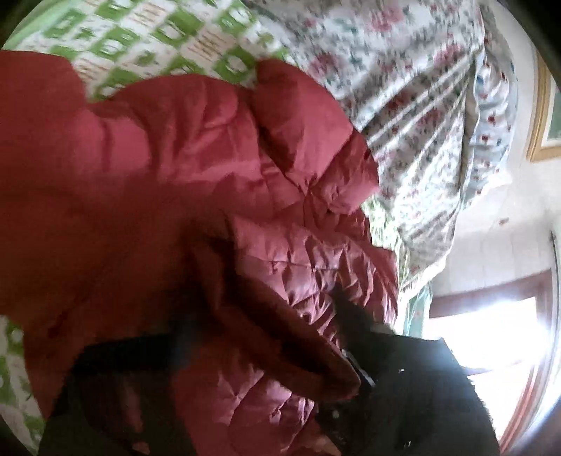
<question>Please give distance of the surface at (365, 126) from the surface at (103, 247). Use a full sentence.</question>
<answer>In the real scene, the surface at (365, 126) and the surface at (103, 247) are separated by 14.4 in, point to point.</answer>
<question>Please give distance of the surface at (96, 297) from the surface at (251, 56). Use a full sentence.</question>
<answer>In the real scene, the surface at (96, 297) and the surface at (251, 56) are separated by 9.9 in, point to point.</answer>
<question>Please give distance of the surface at (360, 57) from the surface at (408, 324). Use a full sentence.</question>
<answer>In the real scene, the surface at (360, 57) and the surface at (408, 324) are separated by 69.2 in, point to point.</answer>
